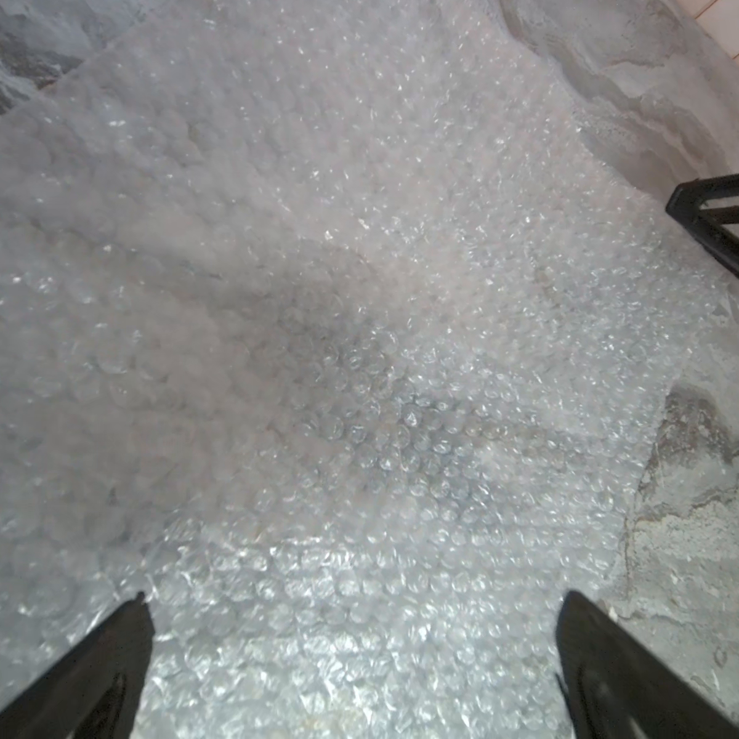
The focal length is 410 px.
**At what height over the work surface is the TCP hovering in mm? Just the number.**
65

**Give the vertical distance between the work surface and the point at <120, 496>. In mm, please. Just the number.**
0

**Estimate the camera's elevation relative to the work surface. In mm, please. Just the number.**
157

